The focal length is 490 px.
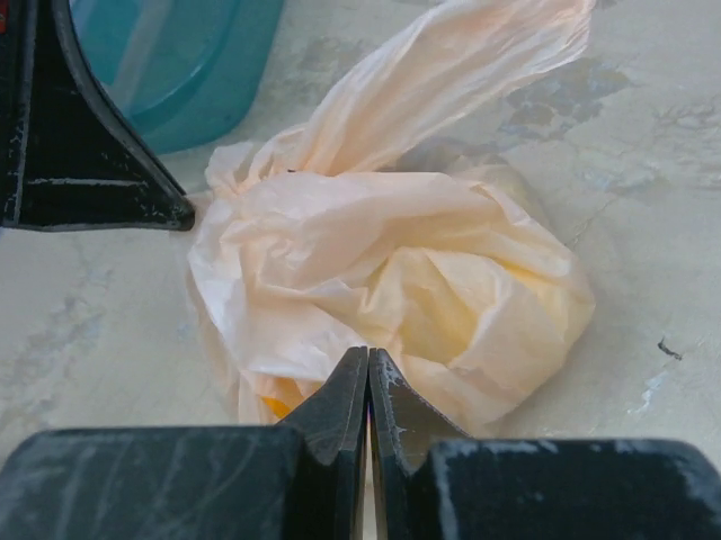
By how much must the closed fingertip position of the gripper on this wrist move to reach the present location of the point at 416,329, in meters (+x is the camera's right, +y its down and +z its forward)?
(0.021, -0.003, 0.060)

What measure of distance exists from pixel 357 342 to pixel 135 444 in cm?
15.6

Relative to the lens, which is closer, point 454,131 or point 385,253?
point 385,253

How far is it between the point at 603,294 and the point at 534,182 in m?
0.09

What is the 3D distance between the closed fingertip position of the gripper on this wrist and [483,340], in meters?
0.07

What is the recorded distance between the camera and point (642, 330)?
0.26 m

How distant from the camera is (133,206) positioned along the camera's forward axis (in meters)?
0.24

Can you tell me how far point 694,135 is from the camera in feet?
0.96

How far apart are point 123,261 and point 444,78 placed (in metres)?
0.38

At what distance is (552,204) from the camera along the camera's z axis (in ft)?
1.03

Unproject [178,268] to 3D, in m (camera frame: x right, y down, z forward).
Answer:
(-0.160, -0.001, 0.434)

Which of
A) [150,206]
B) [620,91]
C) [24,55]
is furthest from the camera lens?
[620,91]

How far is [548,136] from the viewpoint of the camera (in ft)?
1.10

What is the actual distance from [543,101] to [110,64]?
48.9cm

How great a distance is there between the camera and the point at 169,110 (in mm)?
407

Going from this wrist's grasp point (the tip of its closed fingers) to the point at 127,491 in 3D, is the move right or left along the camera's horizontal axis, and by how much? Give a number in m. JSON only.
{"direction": "left", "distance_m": 0.017}

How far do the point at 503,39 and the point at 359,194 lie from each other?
8.9 cm

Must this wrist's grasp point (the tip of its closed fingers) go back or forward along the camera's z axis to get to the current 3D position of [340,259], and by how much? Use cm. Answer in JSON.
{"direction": "forward", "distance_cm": 5.4}

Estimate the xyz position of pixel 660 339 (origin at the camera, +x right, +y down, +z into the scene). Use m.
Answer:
(0.162, 0.037, 0.257)

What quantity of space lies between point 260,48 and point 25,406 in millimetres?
398

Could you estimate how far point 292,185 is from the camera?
0.21 meters

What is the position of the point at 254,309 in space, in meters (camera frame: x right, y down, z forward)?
(-0.042, 0.016, 0.194)

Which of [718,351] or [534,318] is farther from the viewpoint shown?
[718,351]

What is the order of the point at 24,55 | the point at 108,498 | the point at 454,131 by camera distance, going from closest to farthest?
the point at 108,498 < the point at 24,55 < the point at 454,131

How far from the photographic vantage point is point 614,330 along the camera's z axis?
0.882ft

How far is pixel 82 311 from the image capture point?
46.5cm

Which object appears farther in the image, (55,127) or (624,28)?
(624,28)
